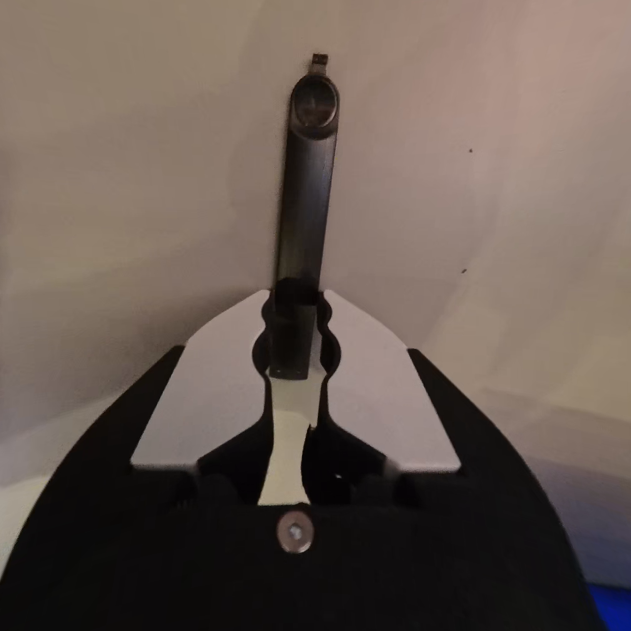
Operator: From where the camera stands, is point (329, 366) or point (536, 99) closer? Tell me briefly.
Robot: That's point (329, 366).
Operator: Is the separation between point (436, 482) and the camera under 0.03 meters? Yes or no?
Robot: No.
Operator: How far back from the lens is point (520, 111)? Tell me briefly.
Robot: Maybe 0.131 meters.
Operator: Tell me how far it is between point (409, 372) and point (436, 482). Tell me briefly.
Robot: Roughly 0.031 meters in a straight line.
